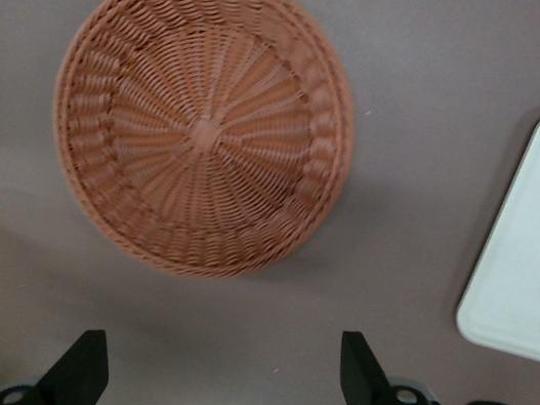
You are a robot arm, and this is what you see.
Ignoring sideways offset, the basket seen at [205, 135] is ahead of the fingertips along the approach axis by 10.9 inches.
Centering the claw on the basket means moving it 1.6 inches to the left and 3.3 inches up.
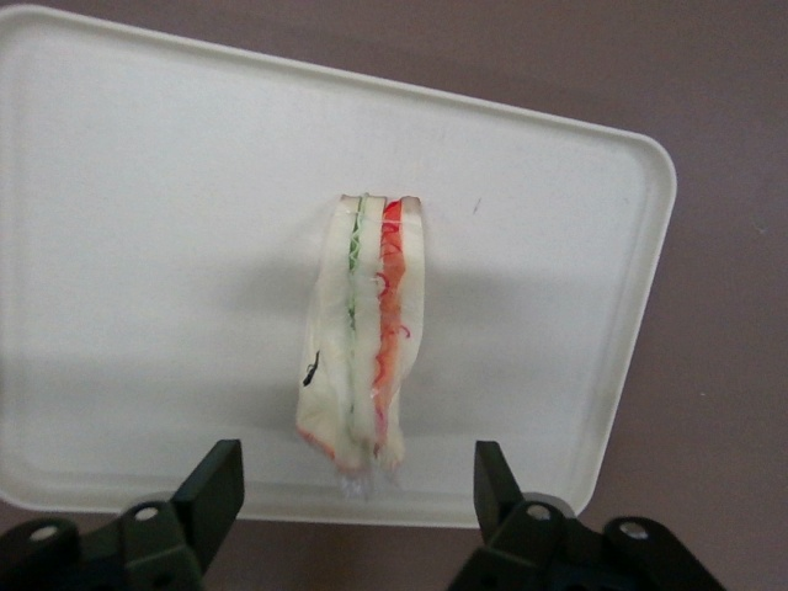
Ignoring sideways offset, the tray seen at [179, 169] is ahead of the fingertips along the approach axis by 4.1 inches.
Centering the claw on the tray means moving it 4.0 inches to the left and 4.2 inches up.
